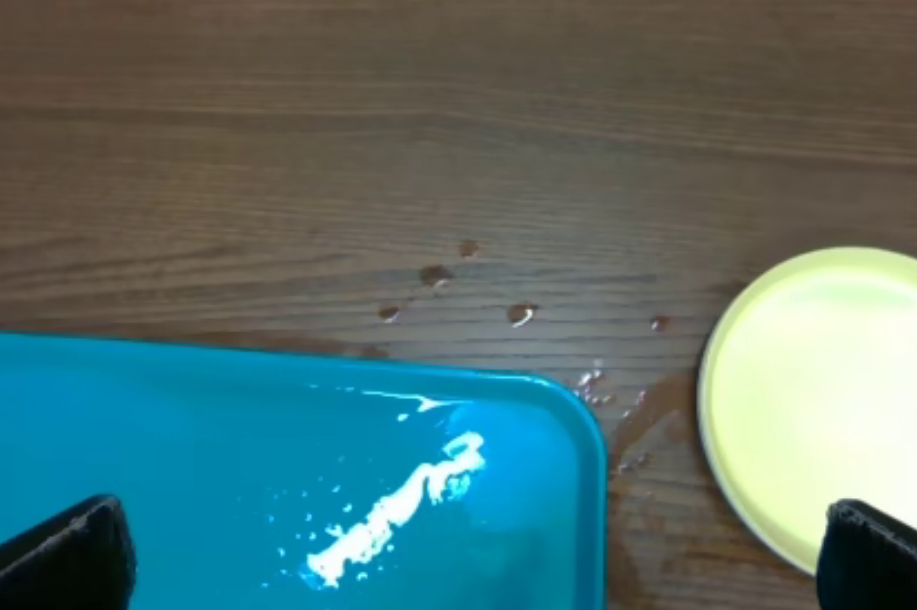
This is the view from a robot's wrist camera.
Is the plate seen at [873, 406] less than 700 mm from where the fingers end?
Yes.

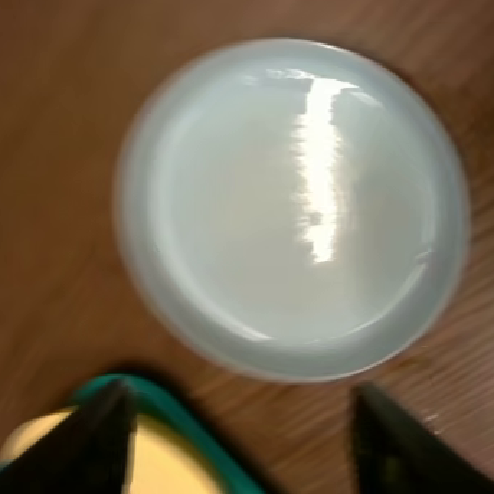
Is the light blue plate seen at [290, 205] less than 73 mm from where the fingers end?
No.

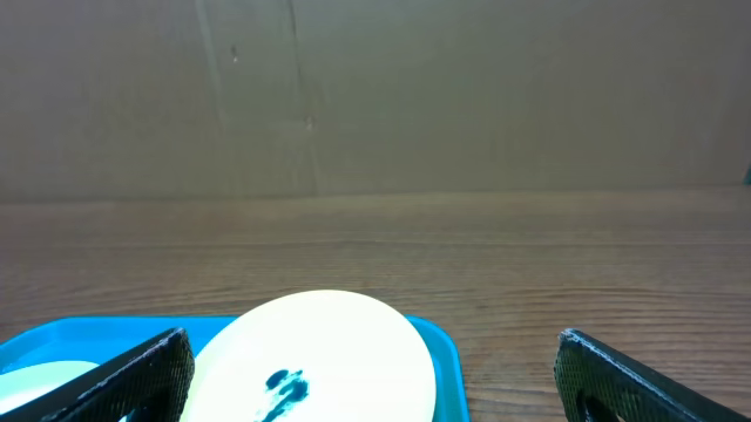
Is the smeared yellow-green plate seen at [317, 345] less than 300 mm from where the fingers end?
Yes.

